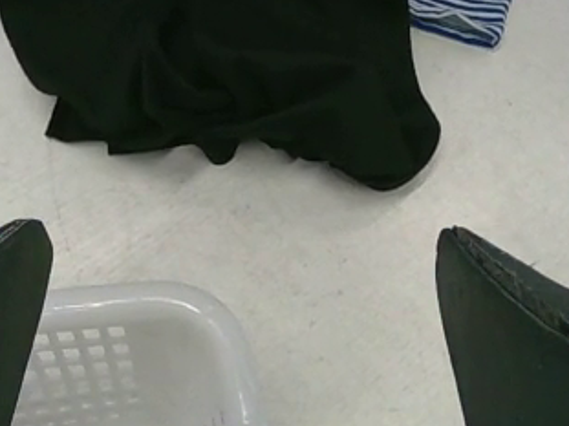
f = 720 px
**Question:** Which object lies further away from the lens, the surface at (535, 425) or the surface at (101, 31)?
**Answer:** The surface at (101, 31).

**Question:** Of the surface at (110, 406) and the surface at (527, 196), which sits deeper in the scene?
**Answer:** The surface at (527, 196).

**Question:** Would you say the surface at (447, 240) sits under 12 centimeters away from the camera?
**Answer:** No.

